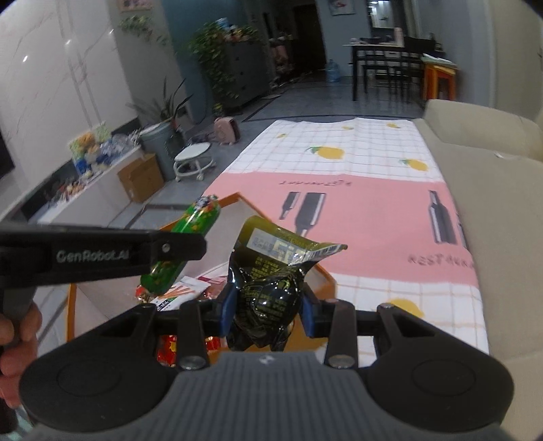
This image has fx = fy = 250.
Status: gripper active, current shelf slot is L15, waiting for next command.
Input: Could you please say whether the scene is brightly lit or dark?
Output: Brightly lit
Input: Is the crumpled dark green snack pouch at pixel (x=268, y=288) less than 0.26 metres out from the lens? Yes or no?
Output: yes
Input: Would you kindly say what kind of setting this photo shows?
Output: Indoor room with furniture
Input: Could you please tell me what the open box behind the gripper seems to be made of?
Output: Cardboard
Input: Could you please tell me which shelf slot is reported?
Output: L15
